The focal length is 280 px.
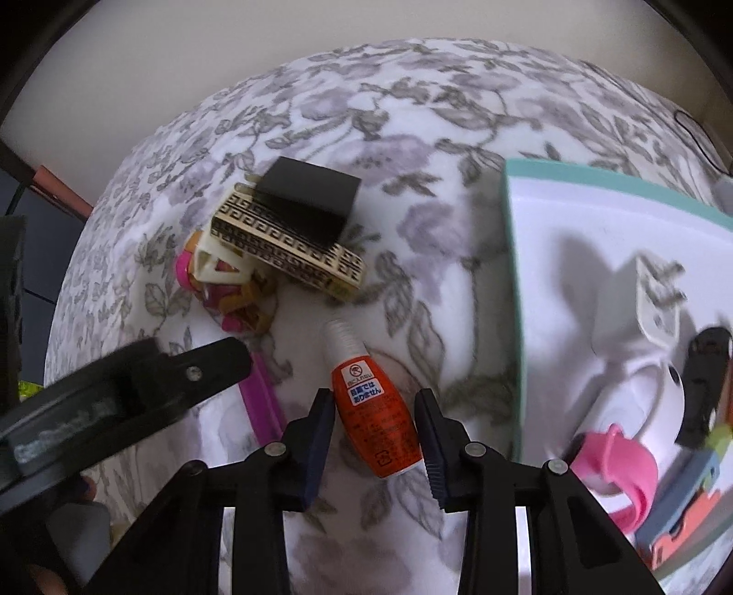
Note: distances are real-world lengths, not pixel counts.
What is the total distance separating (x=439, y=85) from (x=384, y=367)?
9.74 inches

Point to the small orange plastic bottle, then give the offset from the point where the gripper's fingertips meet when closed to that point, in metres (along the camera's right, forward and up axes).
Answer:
(374, 414), offset (0.000, -0.023, 0.001)

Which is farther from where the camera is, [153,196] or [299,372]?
[153,196]

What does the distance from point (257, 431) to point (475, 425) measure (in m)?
0.11

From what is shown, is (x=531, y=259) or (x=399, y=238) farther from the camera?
(x=399, y=238)

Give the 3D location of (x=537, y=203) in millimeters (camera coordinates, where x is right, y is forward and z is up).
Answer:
(95, 131, 68)

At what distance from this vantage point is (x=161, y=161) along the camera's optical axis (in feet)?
0.97

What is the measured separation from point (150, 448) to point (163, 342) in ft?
0.29

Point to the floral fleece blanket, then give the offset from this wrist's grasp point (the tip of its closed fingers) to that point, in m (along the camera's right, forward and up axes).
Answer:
[412, 114], offset (0.031, 0.046, 0.200)

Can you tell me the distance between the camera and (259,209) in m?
0.12

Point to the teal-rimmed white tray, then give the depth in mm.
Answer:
(554, 305), 117 mm

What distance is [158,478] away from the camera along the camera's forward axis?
148 millimetres

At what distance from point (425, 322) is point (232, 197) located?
0.371 ft

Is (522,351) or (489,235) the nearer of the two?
(522,351)

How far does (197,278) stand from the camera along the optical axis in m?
0.13

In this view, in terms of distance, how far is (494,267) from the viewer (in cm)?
13.1

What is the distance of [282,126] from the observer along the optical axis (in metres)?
0.21

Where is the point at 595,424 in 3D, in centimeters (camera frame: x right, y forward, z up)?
(10.1, 9.1, -4.6)

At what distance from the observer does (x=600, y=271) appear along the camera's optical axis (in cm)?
11.3

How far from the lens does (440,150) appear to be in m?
0.16
